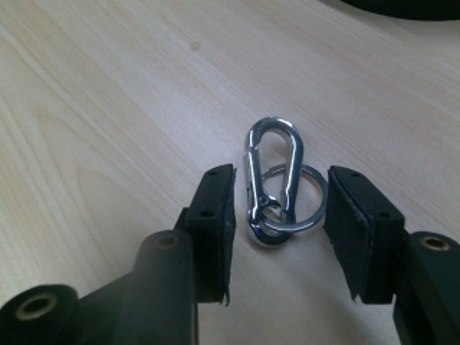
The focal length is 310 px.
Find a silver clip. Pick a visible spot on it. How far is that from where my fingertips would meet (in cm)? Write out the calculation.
Where the fingertips would meet: pixel (278, 190), depth ≈ 11.2 cm
Silver clip: pixel (272, 233), depth ≈ 11.8 cm
Forward = object depth - fingertip depth = 11.8 - 11.2 = 0.6 cm
Right of the fingertips ≈ -0.2 cm
Down from the fingertips ≈ 1.7 cm
Distance = √(forward² + right² + down²) = √(0.6² + (-0.2)² + 1.7²) = 1.8 cm
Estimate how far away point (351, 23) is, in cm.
16.0
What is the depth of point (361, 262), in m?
0.074
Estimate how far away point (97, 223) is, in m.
0.128
